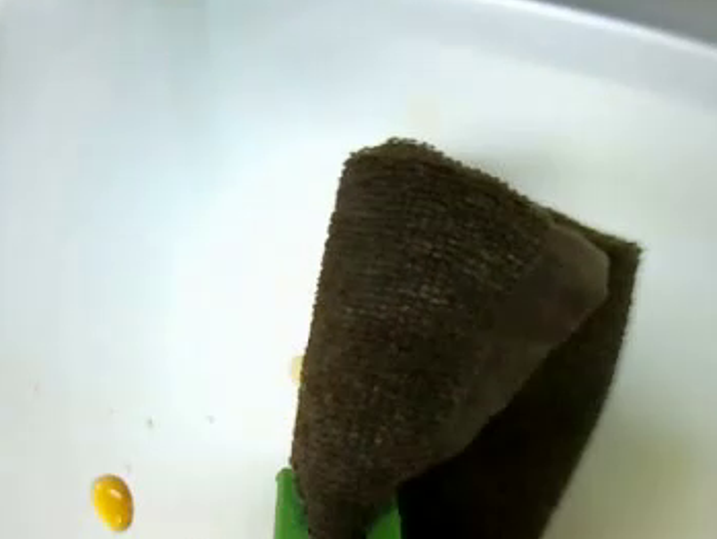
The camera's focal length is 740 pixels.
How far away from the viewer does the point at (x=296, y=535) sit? It's about 12.6 centimeters away.
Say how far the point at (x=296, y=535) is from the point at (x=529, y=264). Around 6.2 centimeters, point to point.
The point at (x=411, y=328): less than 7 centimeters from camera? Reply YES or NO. NO.
